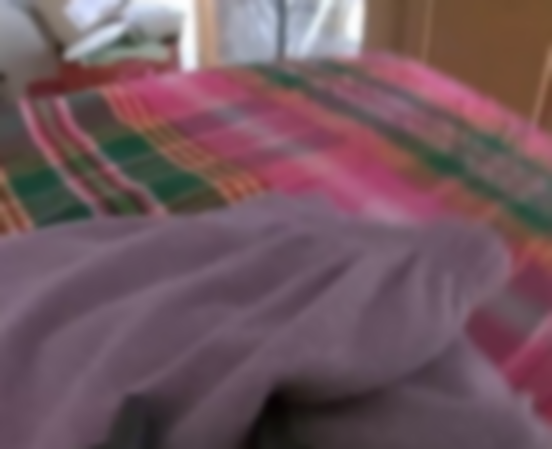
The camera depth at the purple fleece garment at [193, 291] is 156 mm.
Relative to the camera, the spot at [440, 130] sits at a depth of 422 mm.
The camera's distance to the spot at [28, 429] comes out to 127 mm.
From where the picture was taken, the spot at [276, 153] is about 365 mm away.
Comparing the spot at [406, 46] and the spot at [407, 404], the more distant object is the spot at [406, 46].
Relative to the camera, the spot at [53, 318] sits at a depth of 160 mm.
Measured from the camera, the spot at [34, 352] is 149 mm away.
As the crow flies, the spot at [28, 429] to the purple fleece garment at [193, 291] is 70 mm.
